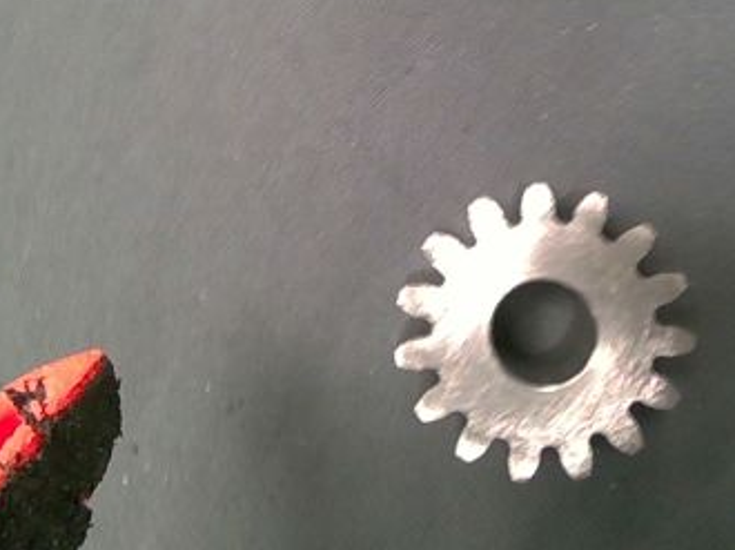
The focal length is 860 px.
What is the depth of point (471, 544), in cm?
13.5
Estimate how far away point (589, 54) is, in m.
0.14
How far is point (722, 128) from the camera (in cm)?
13.6
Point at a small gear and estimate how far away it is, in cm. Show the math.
Position in the image: (546, 248)
Edge pixels: (544, 185), (544, 450)
Size in pixels = 450 - 185 = 265 px
Physical size ≈ 3.6 cm
Depth = focal length × physical size / size in pixels = 860 × 3.6 / 265 = 11.7 cm
